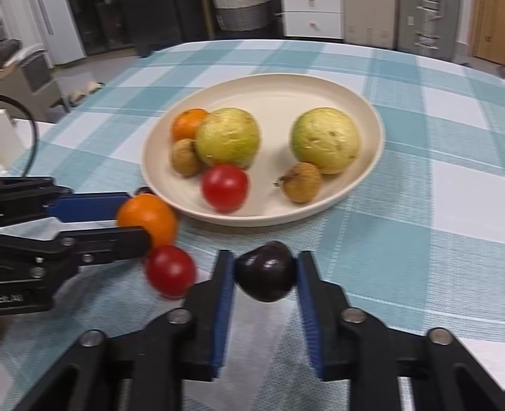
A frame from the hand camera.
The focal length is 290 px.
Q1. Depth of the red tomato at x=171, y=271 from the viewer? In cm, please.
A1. 16.0

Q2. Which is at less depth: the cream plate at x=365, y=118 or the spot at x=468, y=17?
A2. cream plate at x=365, y=118

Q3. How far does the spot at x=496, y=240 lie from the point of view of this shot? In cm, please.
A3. 15.9

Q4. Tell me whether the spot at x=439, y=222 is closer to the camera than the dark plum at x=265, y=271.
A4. no

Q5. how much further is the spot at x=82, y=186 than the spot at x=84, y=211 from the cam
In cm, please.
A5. 9.7

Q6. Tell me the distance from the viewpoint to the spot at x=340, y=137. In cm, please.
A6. 18.7

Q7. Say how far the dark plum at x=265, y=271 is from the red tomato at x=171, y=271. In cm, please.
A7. 7.0

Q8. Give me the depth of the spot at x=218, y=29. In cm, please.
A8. 199.4

